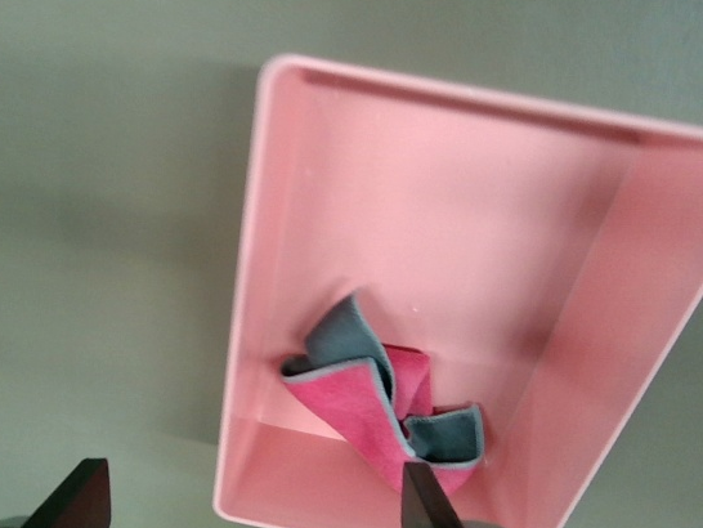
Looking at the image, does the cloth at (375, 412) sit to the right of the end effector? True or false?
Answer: True
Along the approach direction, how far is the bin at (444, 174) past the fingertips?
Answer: I'd say 19.0 cm.
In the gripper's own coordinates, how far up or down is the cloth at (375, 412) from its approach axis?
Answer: You'd move 5.7 cm down.
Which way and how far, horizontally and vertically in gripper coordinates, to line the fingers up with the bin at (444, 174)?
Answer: Shift 11.6 cm to the right and 11.9 cm up.
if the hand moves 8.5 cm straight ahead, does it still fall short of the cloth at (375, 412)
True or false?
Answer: True
